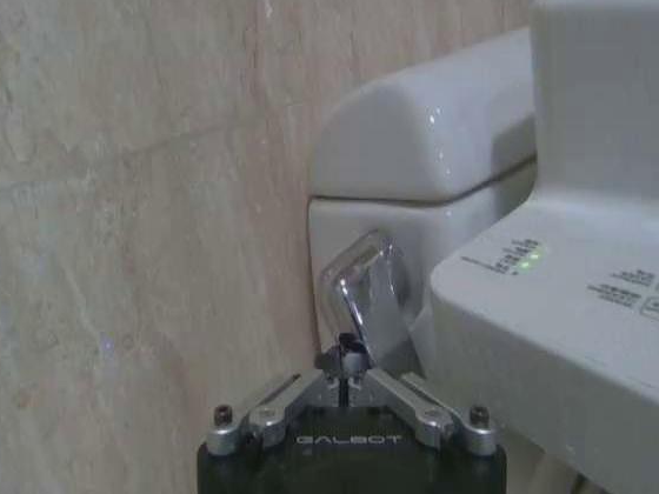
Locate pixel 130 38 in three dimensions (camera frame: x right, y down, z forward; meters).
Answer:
(-0.135, -0.106, 0.256)

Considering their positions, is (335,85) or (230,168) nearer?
(230,168)

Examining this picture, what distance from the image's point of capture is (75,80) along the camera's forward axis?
0.236 meters

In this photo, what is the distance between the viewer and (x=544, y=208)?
0.739ft

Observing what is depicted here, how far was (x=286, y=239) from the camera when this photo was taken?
33.3cm

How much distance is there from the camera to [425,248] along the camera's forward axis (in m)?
0.240

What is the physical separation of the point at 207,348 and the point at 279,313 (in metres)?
0.065

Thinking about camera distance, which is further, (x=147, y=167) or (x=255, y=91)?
(x=255, y=91)

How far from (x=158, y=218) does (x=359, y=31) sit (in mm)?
231

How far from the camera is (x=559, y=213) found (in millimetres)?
218

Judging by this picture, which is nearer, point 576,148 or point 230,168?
point 576,148

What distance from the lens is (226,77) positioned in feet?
0.984

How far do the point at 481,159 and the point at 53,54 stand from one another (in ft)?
0.878

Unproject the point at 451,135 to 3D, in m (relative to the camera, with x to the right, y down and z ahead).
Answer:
(0.074, -0.051, 0.233)

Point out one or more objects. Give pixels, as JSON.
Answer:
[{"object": "control panel", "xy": [580, 308]}]

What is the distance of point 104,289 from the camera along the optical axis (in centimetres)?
24.9

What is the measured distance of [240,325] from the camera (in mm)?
311
